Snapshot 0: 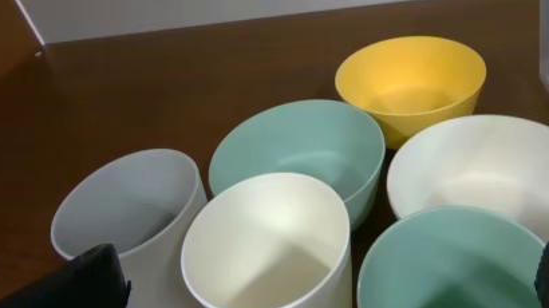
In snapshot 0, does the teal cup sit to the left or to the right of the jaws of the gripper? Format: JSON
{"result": "right"}
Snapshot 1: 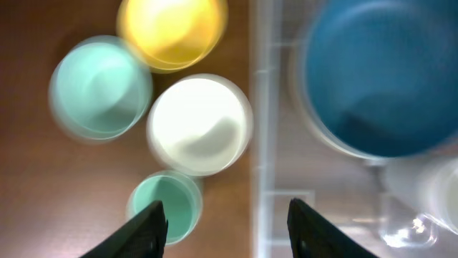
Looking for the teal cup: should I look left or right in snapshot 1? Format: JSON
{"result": "left"}
